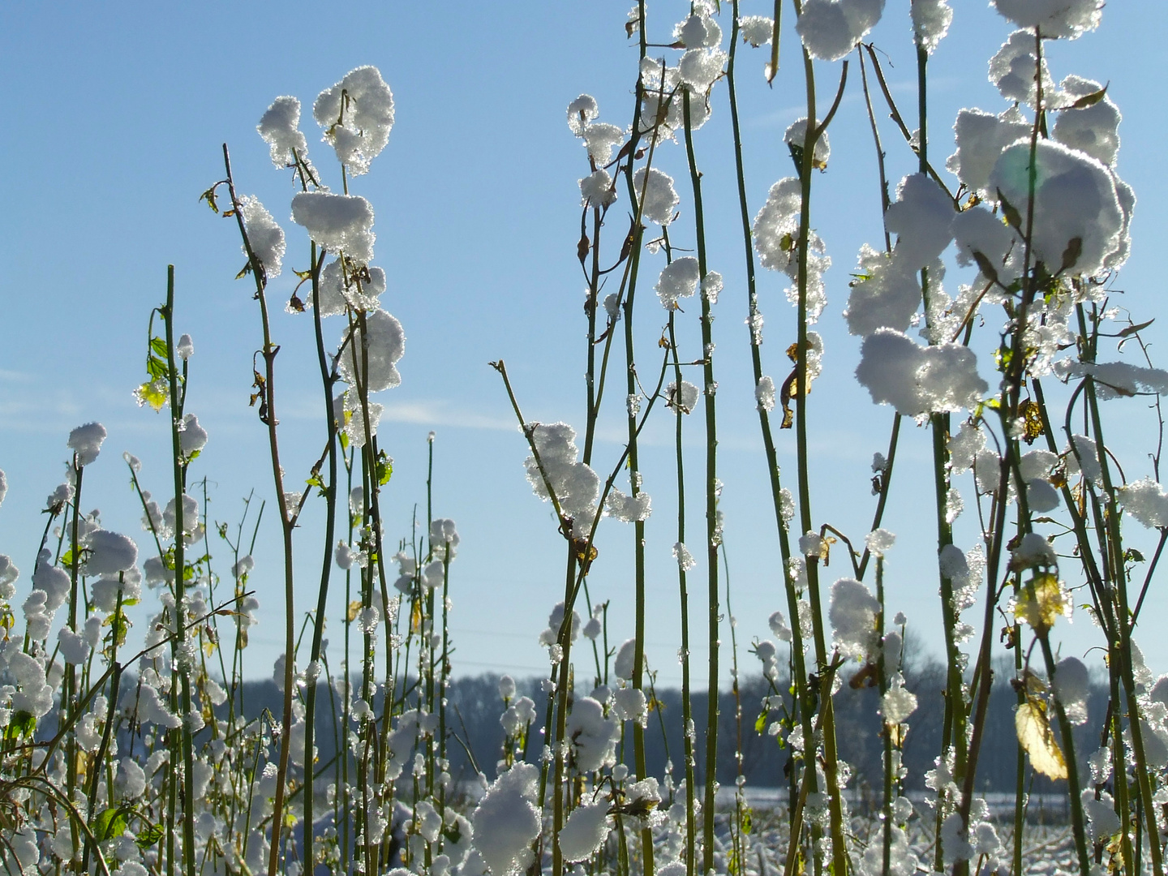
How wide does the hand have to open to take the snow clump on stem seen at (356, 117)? About 5.2 centimetres.
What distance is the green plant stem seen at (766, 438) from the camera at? About 87.3 centimetres.
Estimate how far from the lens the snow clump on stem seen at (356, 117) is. About 96.7 centimetres.
